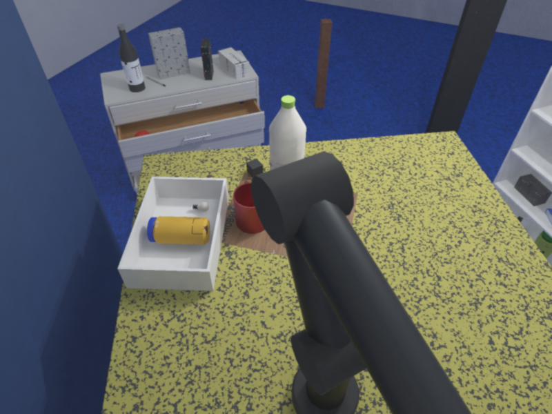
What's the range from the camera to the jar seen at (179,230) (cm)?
Around 99.0 centimetres
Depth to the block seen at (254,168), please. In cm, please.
Around 119.0 centimetres
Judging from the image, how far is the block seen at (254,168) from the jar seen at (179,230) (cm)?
Around 31.2 centimetres
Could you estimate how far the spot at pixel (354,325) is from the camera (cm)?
Around 45.8 centimetres
